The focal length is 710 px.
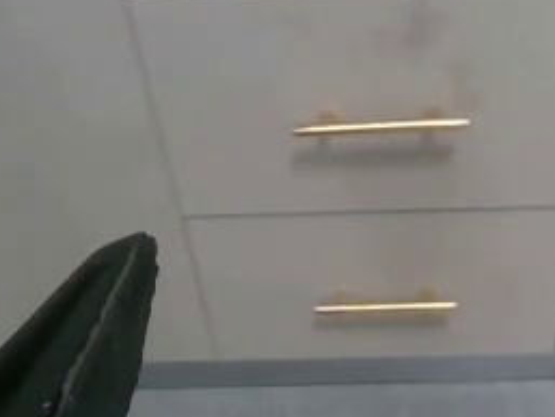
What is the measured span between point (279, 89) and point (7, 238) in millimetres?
351

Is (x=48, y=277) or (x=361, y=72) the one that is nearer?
(x=361, y=72)

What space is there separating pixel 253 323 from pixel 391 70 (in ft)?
1.20

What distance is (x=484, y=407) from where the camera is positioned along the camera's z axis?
804 millimetres

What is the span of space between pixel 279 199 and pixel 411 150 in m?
0.14

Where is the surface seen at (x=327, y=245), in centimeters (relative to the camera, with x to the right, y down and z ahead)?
(5.5, 3.9, 75.2)

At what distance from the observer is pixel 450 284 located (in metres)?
0.77

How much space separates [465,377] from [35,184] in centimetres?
52.9

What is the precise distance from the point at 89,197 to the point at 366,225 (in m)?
0.28

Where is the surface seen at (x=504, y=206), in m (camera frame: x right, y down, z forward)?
(0.229, -0.003, 0.696)

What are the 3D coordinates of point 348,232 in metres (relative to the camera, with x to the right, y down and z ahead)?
(0.076, 0.025, 0.738)

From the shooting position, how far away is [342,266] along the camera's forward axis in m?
0.77

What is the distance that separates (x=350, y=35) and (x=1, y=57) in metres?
0.30

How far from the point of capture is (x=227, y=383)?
0.90 metres

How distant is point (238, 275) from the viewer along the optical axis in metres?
0.79

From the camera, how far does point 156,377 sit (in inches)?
36.18

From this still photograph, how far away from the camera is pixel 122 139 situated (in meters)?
0.69

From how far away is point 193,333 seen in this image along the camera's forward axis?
0.87 metres

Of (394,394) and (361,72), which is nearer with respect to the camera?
(361,72)

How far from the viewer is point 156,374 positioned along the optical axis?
91.3 centimetres
